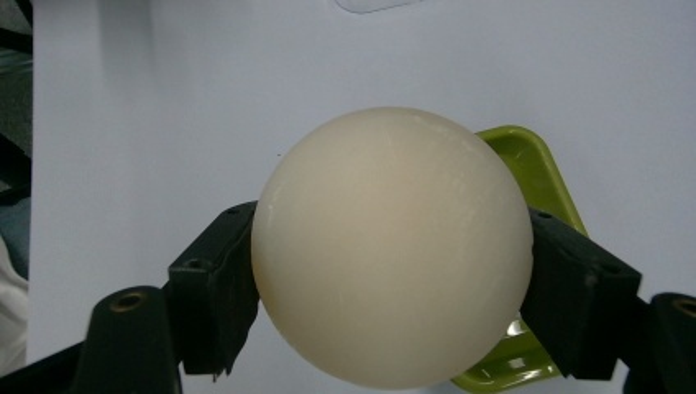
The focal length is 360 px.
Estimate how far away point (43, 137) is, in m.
0.260
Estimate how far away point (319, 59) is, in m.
0.268
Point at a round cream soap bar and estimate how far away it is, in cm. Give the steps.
Position in the image: (393, 230)
Endpoints: (253, 248), (531, 248)
Span in pixels = 531 - 253 = 278 px
Physical span ~ 6.2 cm
Distance from the camera = focal length * physical span / span in pixels = 360 * 6.2 / 278 = 8.0 cm
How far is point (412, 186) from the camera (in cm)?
7.4
